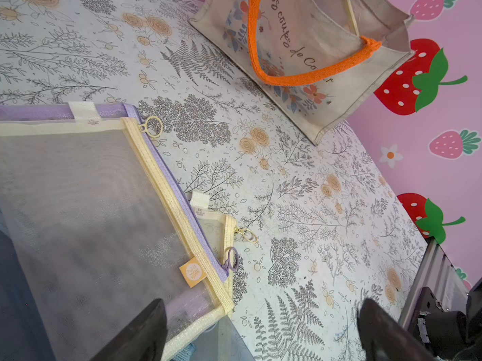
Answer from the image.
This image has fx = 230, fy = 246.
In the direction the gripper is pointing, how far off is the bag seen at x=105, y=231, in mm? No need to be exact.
100
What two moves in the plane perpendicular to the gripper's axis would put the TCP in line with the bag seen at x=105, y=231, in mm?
left by 144, down by 44
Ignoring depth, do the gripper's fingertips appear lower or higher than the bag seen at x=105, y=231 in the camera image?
lower
